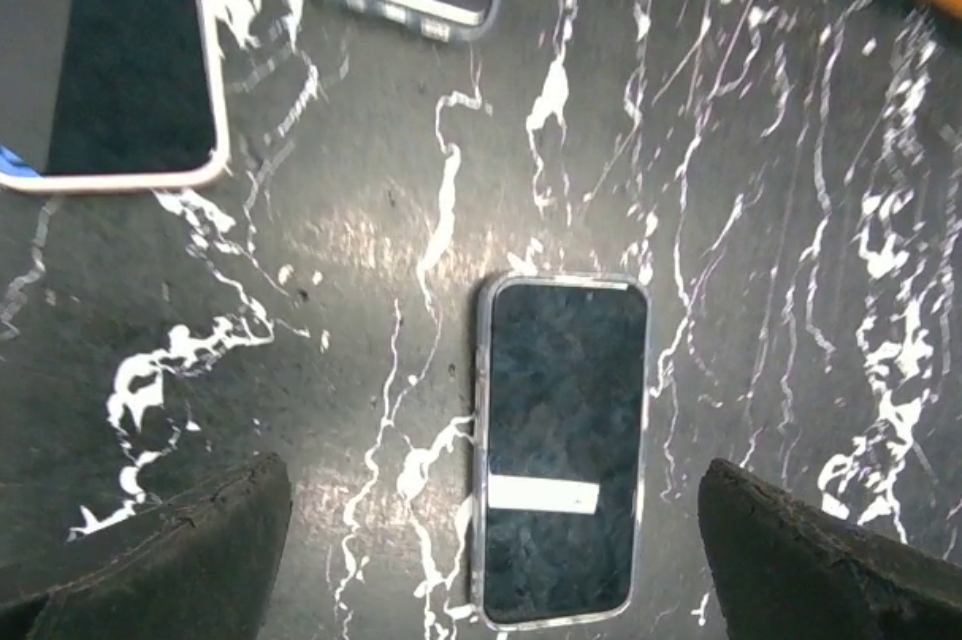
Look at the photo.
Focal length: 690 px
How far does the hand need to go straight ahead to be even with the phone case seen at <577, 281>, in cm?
I'd say 13.0 cm.
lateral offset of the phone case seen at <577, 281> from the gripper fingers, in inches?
It's 1.3 in to the right.
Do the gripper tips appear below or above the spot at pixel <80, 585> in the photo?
In the photo, the gripper tips are above the spot at pixel <80, 585>.
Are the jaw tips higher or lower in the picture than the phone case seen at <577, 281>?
In the picture, the jaw tips appear lower than the phone case seen at <577, 281>.
